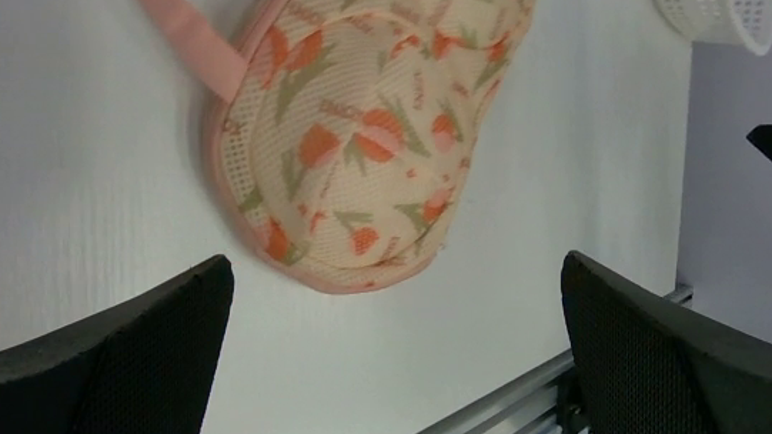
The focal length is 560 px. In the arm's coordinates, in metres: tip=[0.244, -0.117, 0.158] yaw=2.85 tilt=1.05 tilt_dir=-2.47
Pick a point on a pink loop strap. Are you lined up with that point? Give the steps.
Pink loop strap: pixel (204, 50)
Spot straight below the gripper: (161, 216)
Gap right in the picture ≈ 0.011 m
Gap up in the picture ≈ 0.073 m
Picture right, in the arm's axes = (cos(yaw), sin(yaw)) = (cos(2.85), sin(2.85)) = (-0.958, 0.287)
Picture up, in the arm's axes = (-sin(yaw), cos(yaw)) = (-0.287, -0.958)
Move = gap right × picture right + gap up × picture up = 0.011 × (-0.958, 0.287) + 0.073 × (-0.287, -0.958) = (-0.031, -0.067) m
Target = tip + move = (0.244, -0.117) + (-0.031, -0.067) = (0.213, -0.184) m
Distance to move = √((-0.031)² + (-0.067)²) = 0.074 m
Lined up (within 0.02 m)? 0.074 ≥ 0.02, so no
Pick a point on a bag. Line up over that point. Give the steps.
Bag: pixel (356, 86)
Spot straight below the gripper: (161, 216)
Gap right in the picture ≈ 0.081 m
Gap up in the picture ≈ 0.061 m
Picture right, in the arm's axes = (cos(yaw), sin(yaw)) = (cos(2.85), sin(2.85)) = (-0.958, 0.287)
Picture up, in the arm's axes = (-sin(yaw), cos(yaw)) = (-0.287, -0.958)
Move = gap right × picture right + gap up × picture up = 0.081 × (-0.958, 0.287) + 0.061 × (-0.287, -0.958) = (-0.095, -0.035) m
Target = tip + move = (0.244, -0.117) + (-0.095, -0.035) = (0.149, -0.152) m
Distance to move = √((-0.095)² + (-0.035)²) = 0.101 m
Lined up already (within 0.02 m)? 0.101 ≥ 0.02, so no
